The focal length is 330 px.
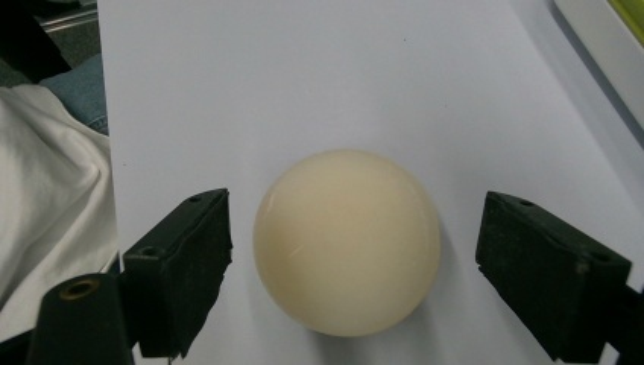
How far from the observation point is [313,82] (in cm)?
17.0

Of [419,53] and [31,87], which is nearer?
[419,53]

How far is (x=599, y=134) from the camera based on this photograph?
0.150m

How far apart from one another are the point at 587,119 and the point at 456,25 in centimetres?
7.8

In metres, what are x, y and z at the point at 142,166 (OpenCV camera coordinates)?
(-0.089, -0.008, 0.163)

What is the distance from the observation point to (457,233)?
5.59 inches

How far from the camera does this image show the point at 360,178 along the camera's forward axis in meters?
0.117

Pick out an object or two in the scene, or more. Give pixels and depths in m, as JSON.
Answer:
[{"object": "round cream soap bar", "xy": [347, 241], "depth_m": 0.108}]

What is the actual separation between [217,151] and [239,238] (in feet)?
0.147

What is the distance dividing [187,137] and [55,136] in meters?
0.174

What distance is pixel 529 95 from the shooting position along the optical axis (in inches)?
6.24

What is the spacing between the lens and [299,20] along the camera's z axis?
18.3 centimetres

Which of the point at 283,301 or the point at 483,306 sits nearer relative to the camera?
the point at 283,301

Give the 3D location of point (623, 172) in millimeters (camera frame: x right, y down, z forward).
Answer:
(133, -5, 144)

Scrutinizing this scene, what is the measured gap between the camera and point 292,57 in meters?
0.176

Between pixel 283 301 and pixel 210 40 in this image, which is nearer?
pixel 283 301

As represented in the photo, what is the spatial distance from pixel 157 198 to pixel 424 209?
0.123m

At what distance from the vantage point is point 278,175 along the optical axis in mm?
156
